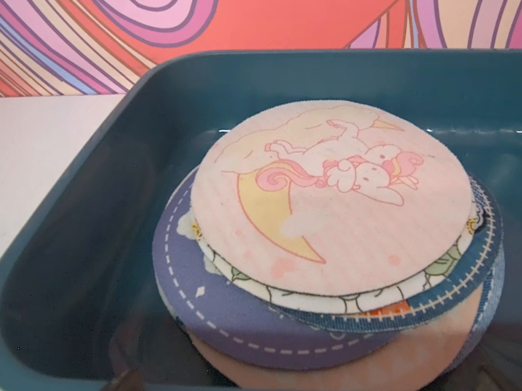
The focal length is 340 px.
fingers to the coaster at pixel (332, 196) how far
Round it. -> 0.12m
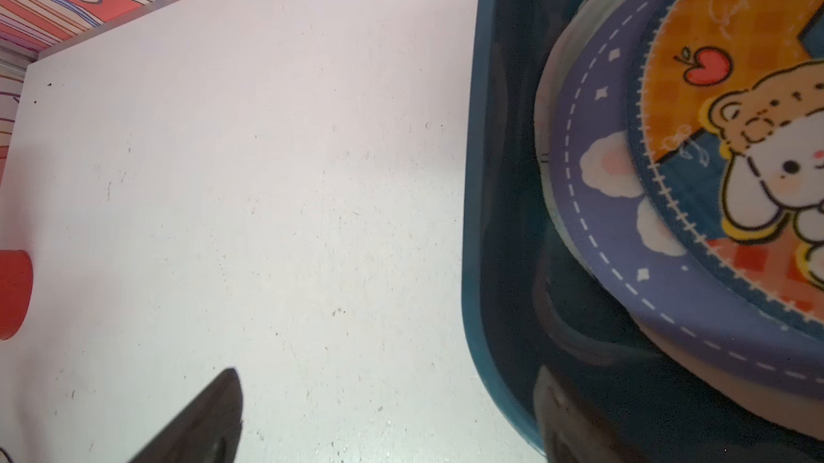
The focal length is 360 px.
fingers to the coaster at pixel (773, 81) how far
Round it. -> 0.18m
